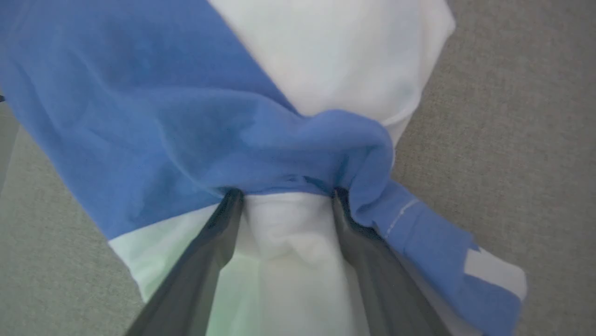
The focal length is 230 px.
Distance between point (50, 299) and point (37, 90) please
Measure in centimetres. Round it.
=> 13 cm
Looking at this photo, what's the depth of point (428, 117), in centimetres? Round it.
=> 13 cm
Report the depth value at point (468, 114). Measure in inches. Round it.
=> 5 in
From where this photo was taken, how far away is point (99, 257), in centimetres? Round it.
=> 13 cm
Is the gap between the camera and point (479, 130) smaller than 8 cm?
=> no
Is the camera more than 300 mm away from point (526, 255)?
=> no
